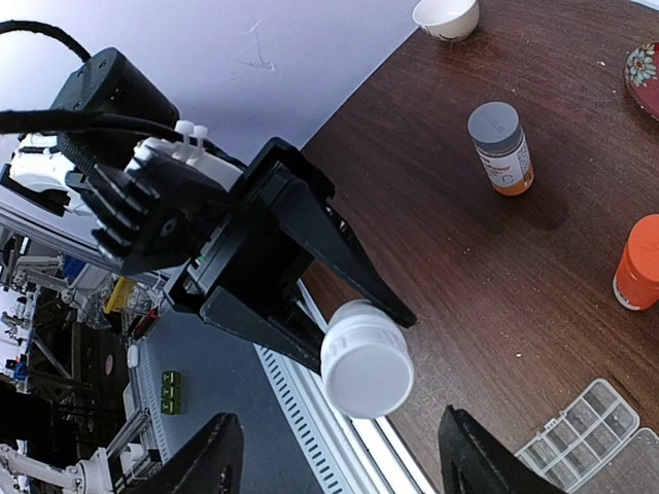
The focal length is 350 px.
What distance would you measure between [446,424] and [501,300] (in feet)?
0.94

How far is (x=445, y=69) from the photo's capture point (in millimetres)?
500

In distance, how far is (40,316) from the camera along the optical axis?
299.2cm

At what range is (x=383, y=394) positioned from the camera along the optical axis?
0.357ft

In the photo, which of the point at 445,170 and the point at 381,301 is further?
the point at 445,170

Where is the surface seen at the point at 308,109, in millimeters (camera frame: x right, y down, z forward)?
(-52, -268, 660)

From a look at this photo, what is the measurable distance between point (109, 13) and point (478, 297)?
666 mm

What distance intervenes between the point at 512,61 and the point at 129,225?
1.774ft

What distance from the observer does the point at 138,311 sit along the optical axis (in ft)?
2.60

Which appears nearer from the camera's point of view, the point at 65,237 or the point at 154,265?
the point at 154,265

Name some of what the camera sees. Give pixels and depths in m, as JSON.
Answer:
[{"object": "cap", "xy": [367, 364], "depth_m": 0.108}]

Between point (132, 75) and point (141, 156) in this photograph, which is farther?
point (132, 75)

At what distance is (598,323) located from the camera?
264 mm

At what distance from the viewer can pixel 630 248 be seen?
0.615ft

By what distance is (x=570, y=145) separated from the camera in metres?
0.34

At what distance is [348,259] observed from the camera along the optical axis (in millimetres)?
146

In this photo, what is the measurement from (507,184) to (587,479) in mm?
312

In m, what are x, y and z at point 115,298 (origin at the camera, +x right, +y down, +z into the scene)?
(-0.597, 0.149, 0.819)
